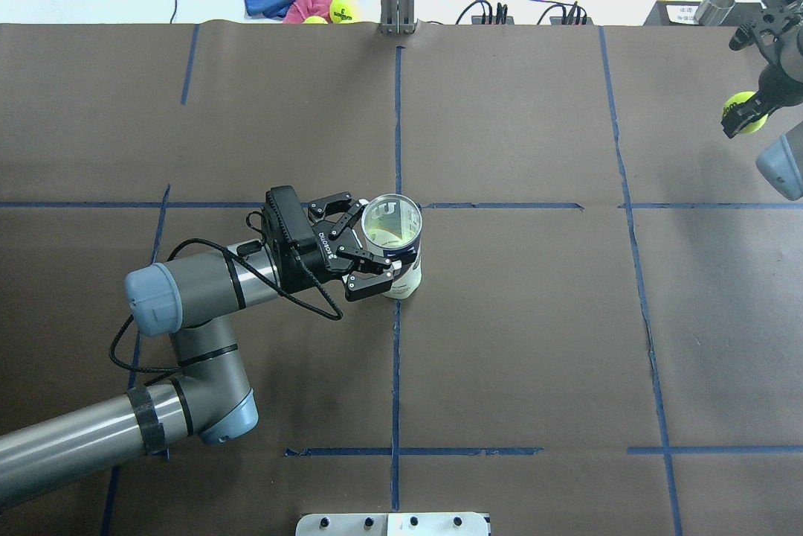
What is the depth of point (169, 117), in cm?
96.0
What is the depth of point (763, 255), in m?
0.865
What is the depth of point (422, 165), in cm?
93.0
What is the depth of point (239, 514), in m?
0.726
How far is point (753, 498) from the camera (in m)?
0.738
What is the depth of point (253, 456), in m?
0.753
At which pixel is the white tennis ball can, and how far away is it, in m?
(392, 223), 0.740 m
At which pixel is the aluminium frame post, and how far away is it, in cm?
(397, 16), 99.0 cm
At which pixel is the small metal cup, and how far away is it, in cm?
(708, 12), 107.8 cm
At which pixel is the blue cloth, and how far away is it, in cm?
(275, 9), 117.1 cm
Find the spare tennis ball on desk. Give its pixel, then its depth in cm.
(341, 11), 112.1 cm
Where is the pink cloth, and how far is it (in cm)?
(300, 10), 115.9 cm
